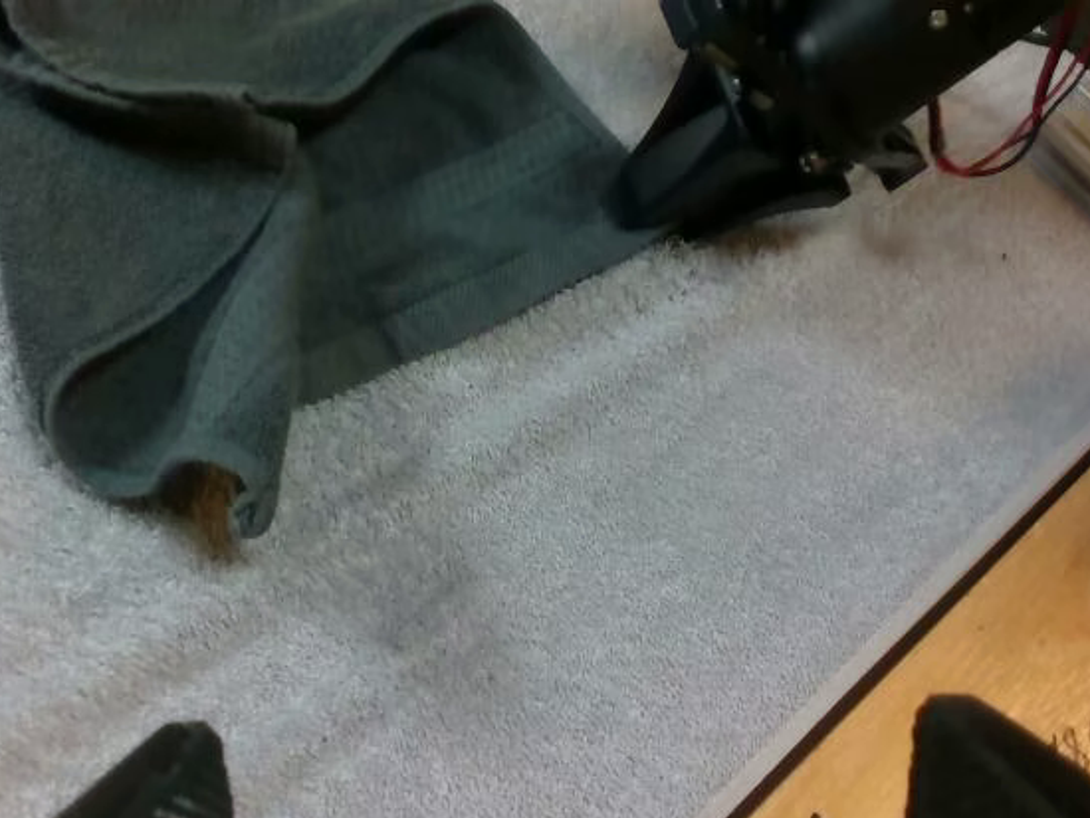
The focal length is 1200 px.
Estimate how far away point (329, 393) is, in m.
0.411
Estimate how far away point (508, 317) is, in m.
0.445
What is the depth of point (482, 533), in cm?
40.5
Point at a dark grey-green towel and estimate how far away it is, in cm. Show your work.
Position in the image: (262, 203)
Edge pixels: (2, 268), (601, 268)
Apparent size = 601 - 2 = 599 px
Real size ≈ 21.2 cm
Depth = focal length × real size / apparent size = 1200 × 21.2 / 599 = 42.5 cm
